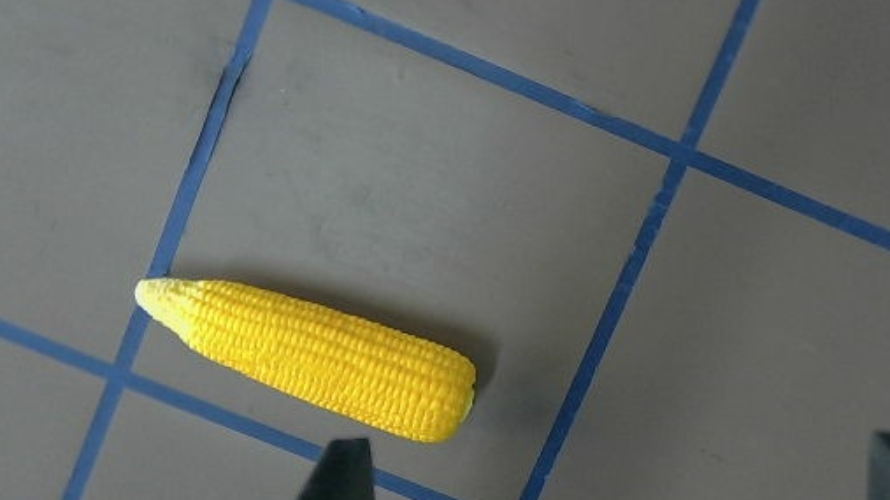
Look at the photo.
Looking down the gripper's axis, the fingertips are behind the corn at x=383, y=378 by 0.243 meters.
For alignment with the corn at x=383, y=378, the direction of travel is left.
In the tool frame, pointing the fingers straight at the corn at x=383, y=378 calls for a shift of 0.097 meters left and 0.078 meters down.
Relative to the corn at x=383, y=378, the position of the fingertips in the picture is lower.
